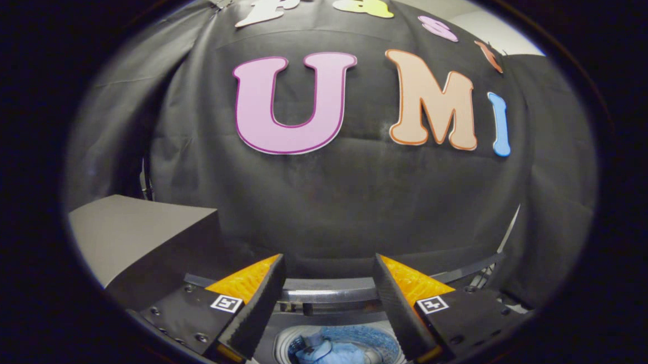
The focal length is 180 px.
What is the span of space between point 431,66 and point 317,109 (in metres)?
0.362

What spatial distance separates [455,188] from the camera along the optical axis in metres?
0.429

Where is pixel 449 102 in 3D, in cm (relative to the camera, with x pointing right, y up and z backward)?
(32.7, 24.8, -35.4)

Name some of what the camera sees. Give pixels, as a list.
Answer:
- white top-loading washing machine (331, 318)
- crumpled light-blue clothes (331, 355)

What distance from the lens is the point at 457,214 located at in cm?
44.9

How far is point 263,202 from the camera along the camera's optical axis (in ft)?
1.457

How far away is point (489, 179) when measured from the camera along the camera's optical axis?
16.98 inches

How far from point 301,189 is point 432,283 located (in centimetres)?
37.3

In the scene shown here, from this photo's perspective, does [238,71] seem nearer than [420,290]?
No

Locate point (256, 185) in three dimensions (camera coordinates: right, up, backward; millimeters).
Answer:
(-170, -10, -434)

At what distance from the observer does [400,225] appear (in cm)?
44.9

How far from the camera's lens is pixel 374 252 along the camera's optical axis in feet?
1.539

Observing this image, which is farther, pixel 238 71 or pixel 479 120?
pixel 479 120

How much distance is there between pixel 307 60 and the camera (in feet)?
1.100

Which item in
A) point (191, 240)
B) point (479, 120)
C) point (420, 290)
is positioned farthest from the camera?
point (479, 120)

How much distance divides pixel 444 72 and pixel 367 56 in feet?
0.781

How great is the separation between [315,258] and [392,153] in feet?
1.260

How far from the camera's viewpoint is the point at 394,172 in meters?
0.411
